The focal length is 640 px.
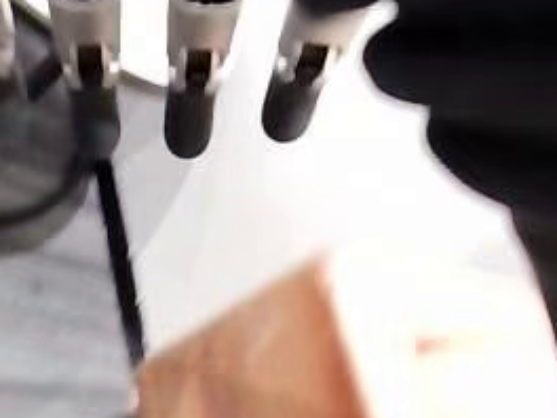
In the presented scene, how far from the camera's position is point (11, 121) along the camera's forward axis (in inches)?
5.53

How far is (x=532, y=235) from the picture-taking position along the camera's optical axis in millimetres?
101

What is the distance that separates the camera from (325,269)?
0.134 meters

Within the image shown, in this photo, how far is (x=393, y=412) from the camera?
0.119 metres

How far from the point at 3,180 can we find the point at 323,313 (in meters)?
0.884

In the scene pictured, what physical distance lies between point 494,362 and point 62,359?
0.753 metres

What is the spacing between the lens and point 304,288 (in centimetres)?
13.5

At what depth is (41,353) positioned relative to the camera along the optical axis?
0.815 meters

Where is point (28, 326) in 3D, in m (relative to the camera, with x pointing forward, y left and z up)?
(0.821, 0.343, -0.159)

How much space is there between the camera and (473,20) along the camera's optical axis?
7.6cm

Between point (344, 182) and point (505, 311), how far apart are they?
2.143 ft

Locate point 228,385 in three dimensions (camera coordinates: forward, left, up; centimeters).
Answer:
(13.7, 1.1, -3.9)

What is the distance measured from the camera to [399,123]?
0.825m

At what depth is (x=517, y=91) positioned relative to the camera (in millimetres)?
76

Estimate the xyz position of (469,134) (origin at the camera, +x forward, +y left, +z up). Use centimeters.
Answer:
(9.5, -2.5, 1.0)
